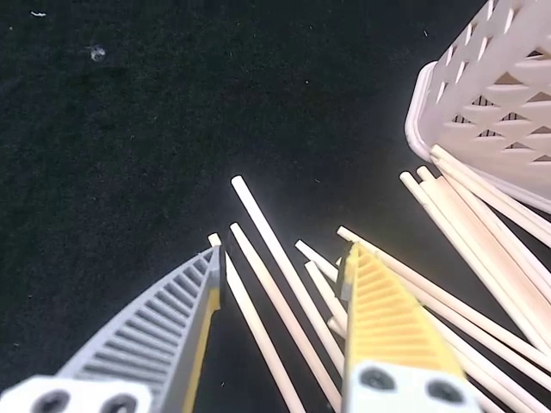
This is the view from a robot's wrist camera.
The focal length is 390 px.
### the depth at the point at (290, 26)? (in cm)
23.2 centimetres

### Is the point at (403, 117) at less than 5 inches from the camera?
No

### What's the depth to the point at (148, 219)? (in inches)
7.0 inches

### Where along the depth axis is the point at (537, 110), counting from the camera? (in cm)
16.1 centimetres

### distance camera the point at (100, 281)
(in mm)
167 millimetres

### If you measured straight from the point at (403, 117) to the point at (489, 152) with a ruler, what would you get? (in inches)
2.0 inches

